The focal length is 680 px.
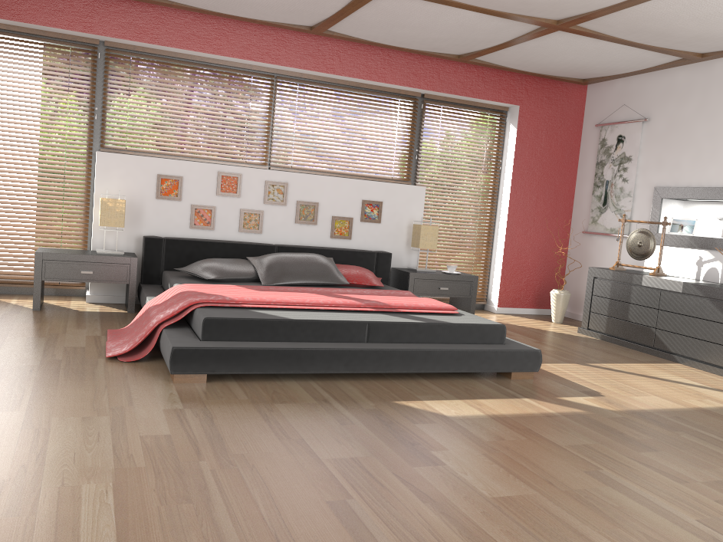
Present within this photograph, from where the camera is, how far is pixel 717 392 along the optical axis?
13.9 ft

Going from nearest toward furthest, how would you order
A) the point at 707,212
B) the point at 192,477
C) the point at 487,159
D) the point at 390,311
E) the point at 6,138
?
the point at 192,477
the point at 390,311
the point at 6,138
the point at 707,212
the point at 487,159

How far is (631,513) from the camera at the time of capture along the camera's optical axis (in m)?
2.28

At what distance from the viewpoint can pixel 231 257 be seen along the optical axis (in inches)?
221

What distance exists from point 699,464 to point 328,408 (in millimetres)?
1606

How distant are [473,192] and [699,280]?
2342 mm

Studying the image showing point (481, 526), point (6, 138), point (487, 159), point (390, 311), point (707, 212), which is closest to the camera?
point (481, 526)

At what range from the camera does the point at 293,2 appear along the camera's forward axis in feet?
15.7

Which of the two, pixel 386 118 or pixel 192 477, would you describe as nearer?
pixel 192 477

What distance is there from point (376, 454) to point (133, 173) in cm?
371

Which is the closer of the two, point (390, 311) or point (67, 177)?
point (390, 311)

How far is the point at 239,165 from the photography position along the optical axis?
601 cm

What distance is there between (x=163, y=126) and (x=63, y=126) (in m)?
0.78

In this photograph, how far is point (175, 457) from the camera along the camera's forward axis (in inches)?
94.7

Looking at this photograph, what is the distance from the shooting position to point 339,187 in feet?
20.0

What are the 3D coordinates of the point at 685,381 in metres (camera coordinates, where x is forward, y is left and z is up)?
(4.48, -2.14, -0.73)

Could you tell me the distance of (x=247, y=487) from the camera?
2209mm

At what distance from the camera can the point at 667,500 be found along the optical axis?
2.42 metres

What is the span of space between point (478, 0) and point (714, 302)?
2.69 metres

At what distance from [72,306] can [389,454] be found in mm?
3490

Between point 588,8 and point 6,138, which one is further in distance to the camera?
point 6,138

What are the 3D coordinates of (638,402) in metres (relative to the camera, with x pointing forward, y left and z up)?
(3.79, -1.54, -0.74)

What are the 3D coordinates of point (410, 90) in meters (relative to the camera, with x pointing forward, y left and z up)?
(6.48, -0.47, 1.72)
